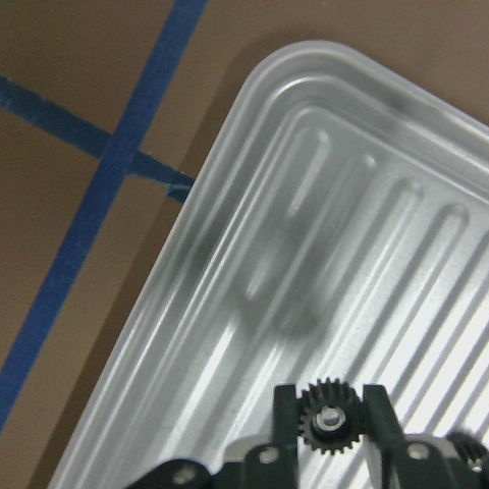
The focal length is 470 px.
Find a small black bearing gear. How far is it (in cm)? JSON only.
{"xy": [331, 406], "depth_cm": 14.6}
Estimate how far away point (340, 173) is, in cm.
17.1
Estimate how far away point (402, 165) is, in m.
0.172
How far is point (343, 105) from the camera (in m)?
0.166
